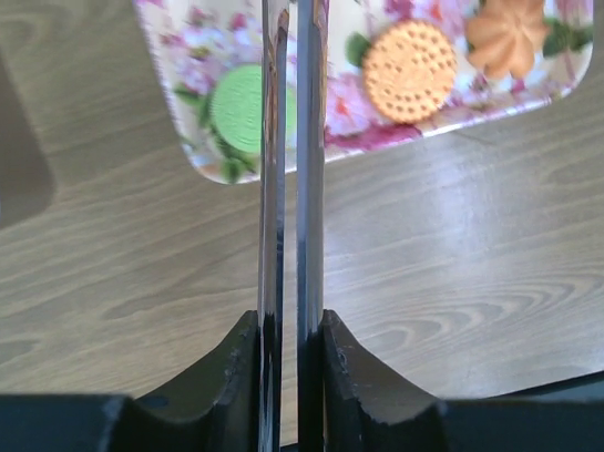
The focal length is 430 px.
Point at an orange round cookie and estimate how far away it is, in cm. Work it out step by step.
Position in the image: (410, 61)
Edges: (372, 101), (449, 41)
Apparent span = √((449 − 372)² + (101 − 41)²) = 98 px
Physical span ≈ 4.7 cm
Depth = focal length × physical span ÷ apparent span = 430 × 4.7 ÷ 98 = 20.6 cm
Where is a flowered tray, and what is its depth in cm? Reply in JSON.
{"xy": [198, 39], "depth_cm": 22.1}
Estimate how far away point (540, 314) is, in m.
0.283
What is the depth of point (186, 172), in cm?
24.8
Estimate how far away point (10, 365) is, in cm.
29.1
